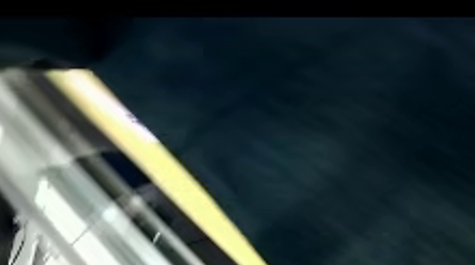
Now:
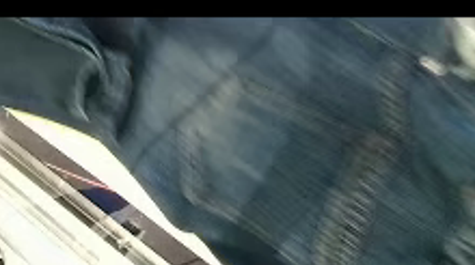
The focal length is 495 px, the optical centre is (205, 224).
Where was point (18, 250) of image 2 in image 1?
[35, 218]
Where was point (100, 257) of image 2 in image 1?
[120, 237]
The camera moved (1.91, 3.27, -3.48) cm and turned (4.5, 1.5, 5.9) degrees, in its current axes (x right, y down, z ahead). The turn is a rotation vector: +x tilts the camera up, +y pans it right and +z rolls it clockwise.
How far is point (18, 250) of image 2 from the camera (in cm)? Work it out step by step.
Same point in image 1: (35, 218)
Lens distortion: small
With the camera's turn undone = (35, 218) rotated by (-4.5, -1.5, -5.9) degrees = (22, 275)
Parallax in y = 275 - 250 = 25 px
Pixels from centre = 275 - 224 = 51 px
Depth = (focal length × move down - pixels from centre × move ahead) / parallax = (495 × 3.27 - 51 × (-3.48)) / 25 = (1618.65 - (-177.48)) / 25 = 1796.13 / 25 = 71.8 cm
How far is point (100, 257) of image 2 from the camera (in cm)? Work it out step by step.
Same point in image 1: (120, 237)
Lens distortion: small
With the camera's turn undone = (120, 237) rotated by (-4.5, -1.5, -5.9) degrees = (110, 286)
Parallax in y = 286 - 257 = 29 px
Pixels from centre = 286 - 224 = 62 px
Depth = (focal length × move down - pixels from centre × move ahead) / parallax = (495 × 3.27 - 62 × (-3.48)) / 29 = (1618.65 - (-215.76)) / 29 = 1834.41 / 29 = 63.3 cm
